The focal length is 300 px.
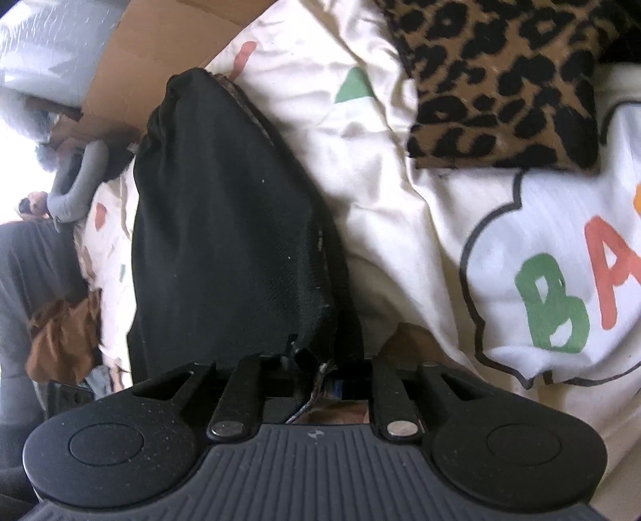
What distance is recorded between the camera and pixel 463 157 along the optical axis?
10.3 cm

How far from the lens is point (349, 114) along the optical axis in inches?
6.84

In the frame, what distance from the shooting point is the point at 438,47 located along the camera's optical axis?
115 mm

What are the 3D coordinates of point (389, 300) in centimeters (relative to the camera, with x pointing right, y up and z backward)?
(3.4, -1.4, -14.1)

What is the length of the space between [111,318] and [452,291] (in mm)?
638

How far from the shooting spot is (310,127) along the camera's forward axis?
0.653 feet

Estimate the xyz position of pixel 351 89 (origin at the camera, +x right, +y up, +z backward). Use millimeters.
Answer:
(22, 122, -172)

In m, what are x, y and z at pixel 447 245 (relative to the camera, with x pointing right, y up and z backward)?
(0.056, 0.011, -0.121)

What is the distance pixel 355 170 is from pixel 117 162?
784 millimetres

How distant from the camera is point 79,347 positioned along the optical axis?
52.2 cm

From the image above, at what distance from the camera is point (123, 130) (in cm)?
65.0

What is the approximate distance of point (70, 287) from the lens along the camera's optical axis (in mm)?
666

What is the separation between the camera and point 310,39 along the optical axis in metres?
0.21

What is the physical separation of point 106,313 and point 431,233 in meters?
0.68

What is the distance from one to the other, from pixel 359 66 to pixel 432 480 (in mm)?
227

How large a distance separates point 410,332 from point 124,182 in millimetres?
716

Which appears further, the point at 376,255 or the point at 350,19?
the point at 350,19

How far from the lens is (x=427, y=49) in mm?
121

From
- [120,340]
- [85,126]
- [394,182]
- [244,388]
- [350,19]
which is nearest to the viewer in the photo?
[244,388]

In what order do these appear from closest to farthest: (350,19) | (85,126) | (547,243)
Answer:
1. (547,243)
2. (350,19)
3. (85,126)

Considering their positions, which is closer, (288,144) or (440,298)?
(440,298)

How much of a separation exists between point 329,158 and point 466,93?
0.304 ft

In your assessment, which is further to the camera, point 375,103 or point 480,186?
point 375,103
